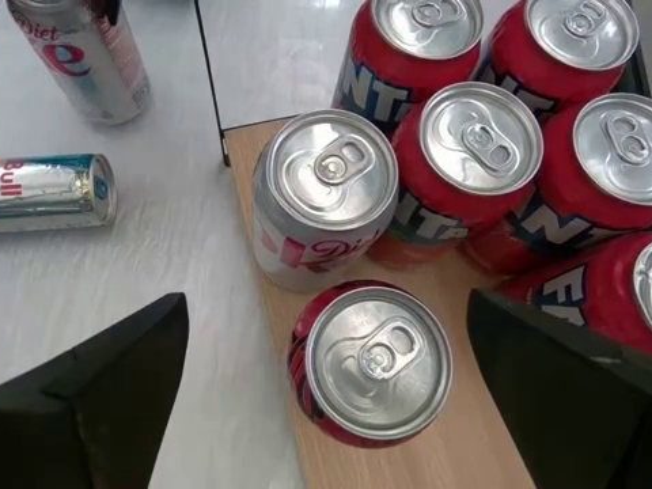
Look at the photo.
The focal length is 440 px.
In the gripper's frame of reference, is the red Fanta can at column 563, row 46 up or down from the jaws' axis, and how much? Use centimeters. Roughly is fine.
Move 7cm up.
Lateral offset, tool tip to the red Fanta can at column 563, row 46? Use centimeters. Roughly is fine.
12cm right.
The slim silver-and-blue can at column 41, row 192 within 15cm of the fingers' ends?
No.
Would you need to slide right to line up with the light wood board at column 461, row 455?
Yes.
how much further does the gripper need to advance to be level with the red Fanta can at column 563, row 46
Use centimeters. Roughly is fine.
Close to 13cm.
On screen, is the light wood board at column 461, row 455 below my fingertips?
Yes.
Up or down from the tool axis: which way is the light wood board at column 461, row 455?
It's down.
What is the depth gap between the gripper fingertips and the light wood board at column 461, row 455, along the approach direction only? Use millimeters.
It's 108mm.
